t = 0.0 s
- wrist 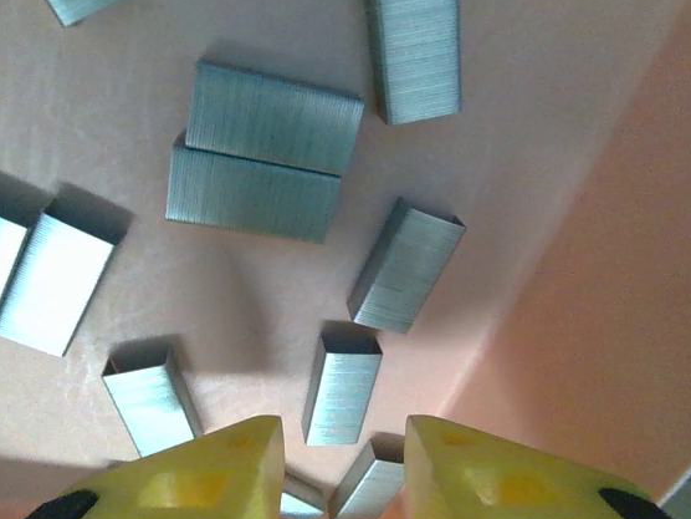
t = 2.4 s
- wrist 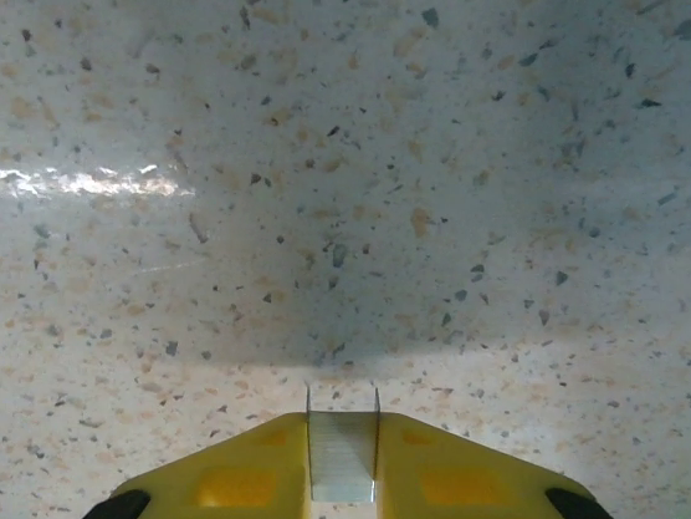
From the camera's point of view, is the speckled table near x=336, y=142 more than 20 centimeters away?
No.
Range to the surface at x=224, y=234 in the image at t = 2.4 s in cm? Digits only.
8.9
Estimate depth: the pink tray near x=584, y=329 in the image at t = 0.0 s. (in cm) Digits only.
8.9
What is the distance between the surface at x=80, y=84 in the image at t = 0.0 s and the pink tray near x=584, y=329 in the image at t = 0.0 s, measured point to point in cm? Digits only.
9.3
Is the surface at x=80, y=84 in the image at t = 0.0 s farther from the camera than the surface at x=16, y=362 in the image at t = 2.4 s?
No.
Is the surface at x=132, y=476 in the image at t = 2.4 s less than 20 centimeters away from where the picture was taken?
Yes.
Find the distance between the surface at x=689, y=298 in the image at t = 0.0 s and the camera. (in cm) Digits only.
7.4
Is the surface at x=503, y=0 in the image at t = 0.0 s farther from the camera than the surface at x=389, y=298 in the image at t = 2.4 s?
No.
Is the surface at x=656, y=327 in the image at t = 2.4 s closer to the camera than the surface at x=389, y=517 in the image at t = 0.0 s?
Yes.
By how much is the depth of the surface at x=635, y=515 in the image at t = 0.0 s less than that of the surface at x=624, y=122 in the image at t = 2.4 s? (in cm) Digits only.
2.7
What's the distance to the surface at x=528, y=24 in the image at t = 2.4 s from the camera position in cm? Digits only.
7.4
